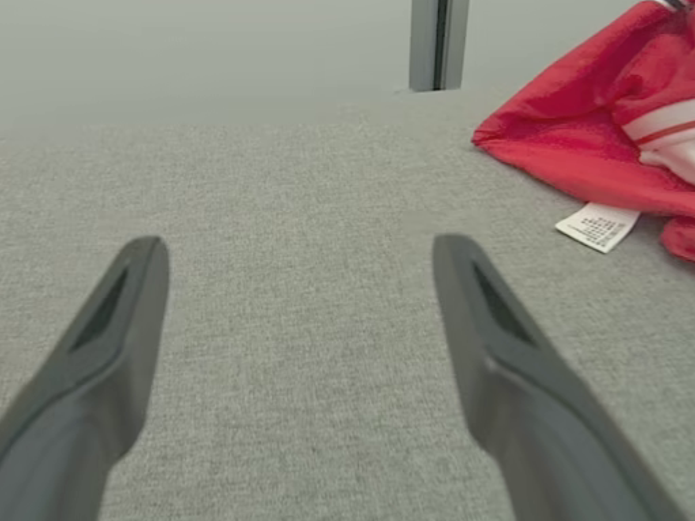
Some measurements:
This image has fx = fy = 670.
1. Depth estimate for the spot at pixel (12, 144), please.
425 mm from the camera.
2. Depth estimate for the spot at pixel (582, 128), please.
364 mm from the camera.
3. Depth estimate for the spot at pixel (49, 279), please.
284 mm from the camera.
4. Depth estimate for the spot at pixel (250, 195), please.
338 mm from the camera.
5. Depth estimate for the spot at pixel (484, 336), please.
87 mm from the camera.
